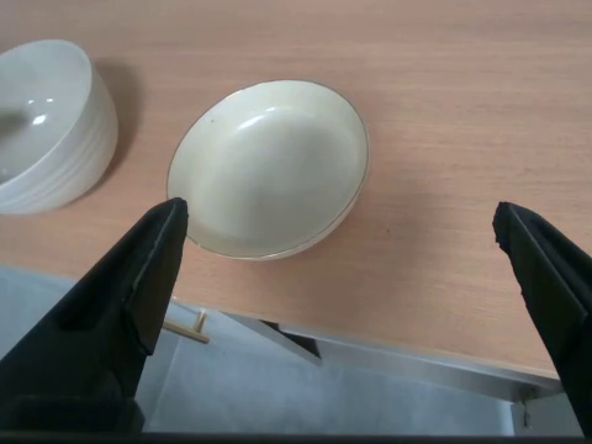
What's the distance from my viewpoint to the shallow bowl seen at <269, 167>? Approx. 296 mm.
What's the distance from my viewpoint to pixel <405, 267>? Approx. 236 mm.
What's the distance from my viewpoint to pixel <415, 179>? Approx. 263 mm.
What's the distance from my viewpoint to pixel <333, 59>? Approx. 337 mm.
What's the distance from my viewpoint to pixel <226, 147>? Approx. 308 mm.
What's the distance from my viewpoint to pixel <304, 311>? Approx. 238 mm.
